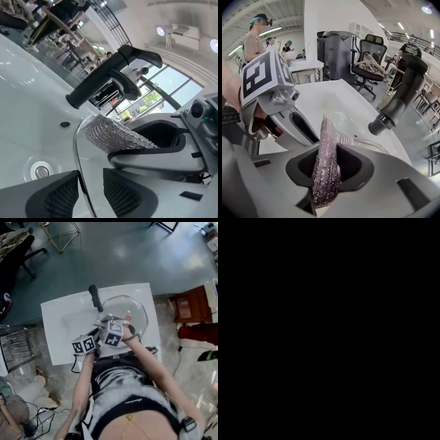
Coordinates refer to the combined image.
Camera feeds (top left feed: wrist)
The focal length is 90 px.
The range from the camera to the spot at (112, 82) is 81 inches.
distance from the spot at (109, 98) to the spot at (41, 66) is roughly 84 inches
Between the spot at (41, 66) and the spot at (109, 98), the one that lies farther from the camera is the spot at (109, 98).
